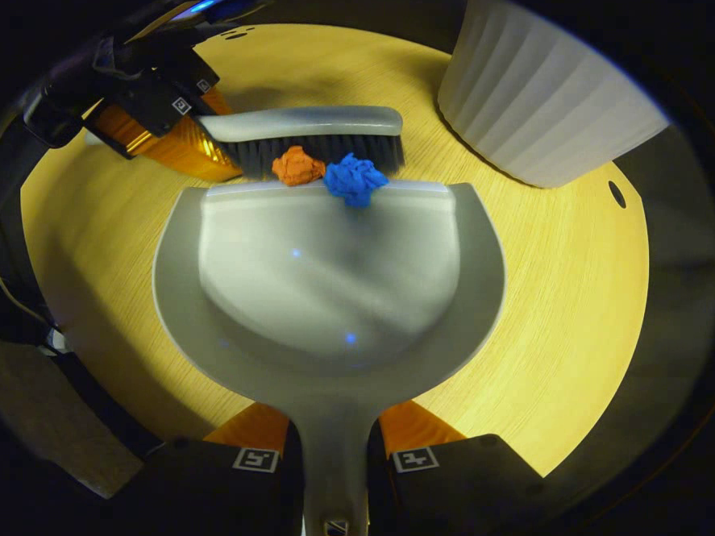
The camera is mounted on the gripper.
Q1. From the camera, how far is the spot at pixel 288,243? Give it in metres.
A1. The camera is 0.164m from the spot at pixel 288,243.

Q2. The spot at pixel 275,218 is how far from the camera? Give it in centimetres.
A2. 16.5cm or so.

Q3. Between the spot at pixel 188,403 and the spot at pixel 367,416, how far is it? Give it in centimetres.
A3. Estimated: 15.4cm.

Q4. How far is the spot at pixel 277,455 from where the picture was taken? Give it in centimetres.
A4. Close to 6.1cm.

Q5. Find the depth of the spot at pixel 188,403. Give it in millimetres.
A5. I'd estimate 145mm.

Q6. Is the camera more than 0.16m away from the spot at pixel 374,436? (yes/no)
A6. no

